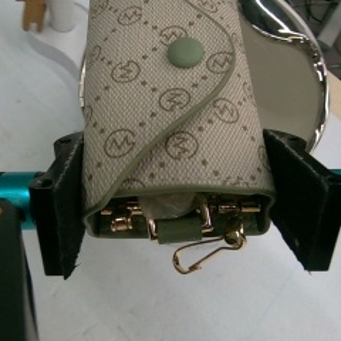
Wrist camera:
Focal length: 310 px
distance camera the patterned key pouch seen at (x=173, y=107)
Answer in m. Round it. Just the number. 0.09
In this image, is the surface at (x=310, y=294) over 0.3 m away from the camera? No
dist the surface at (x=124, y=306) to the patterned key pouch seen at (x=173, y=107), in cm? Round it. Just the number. 14
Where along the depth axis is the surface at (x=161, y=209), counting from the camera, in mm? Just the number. 95
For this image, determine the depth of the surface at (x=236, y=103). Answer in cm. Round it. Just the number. 10
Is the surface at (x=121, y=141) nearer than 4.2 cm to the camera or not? No
